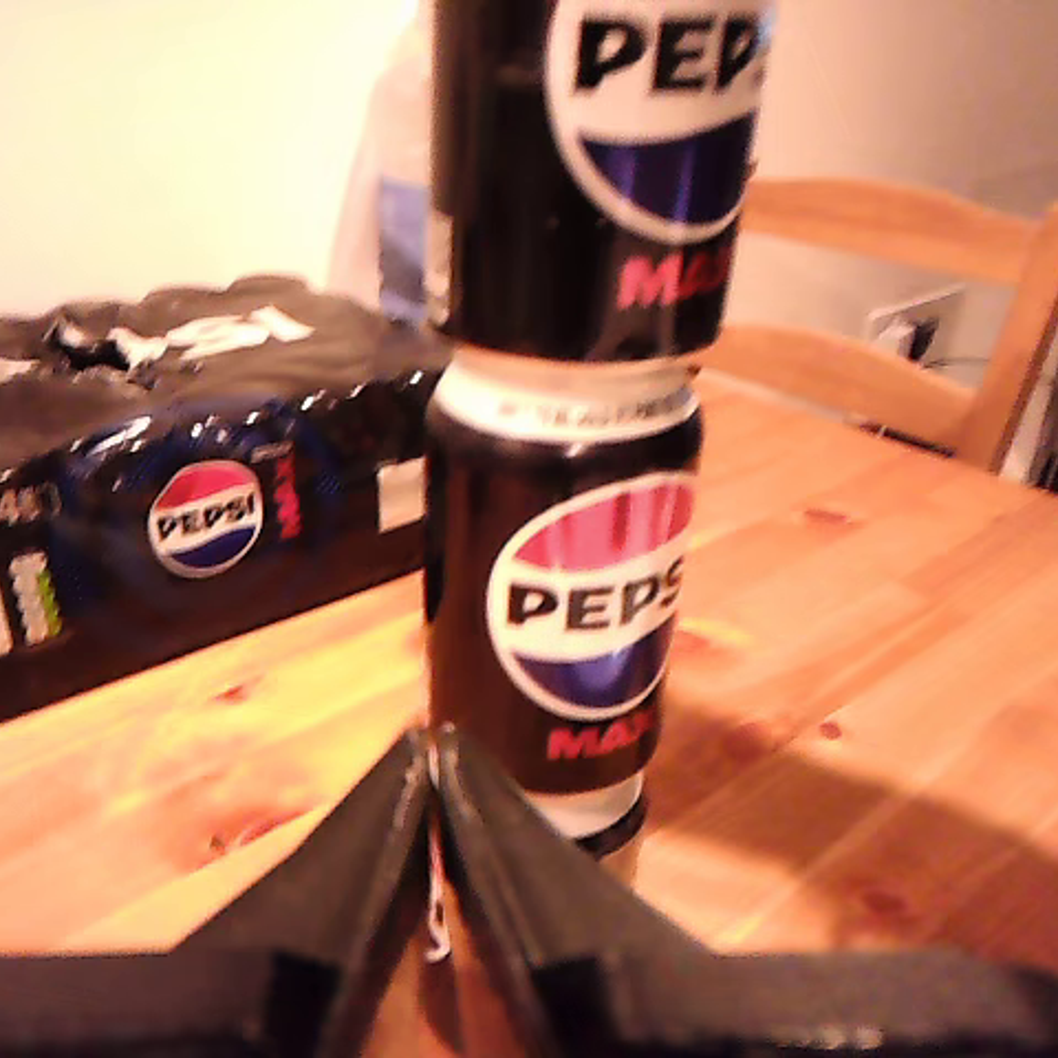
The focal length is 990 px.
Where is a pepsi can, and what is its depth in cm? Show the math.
Position in the image: (591, 120)
Endpoints: (433, 174), (743, 184)
Span in pixels = √((743 − 433)² + (184 − 174)²) = 310 px
Physical span ≈ 6.0 cm
Depth = focal length × physical span ÷ span in pixels = 990 × 6.0 ÷ 310 = 19.2 cm
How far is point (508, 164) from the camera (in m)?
0.185
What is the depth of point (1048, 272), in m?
0.742
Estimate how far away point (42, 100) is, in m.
0.639
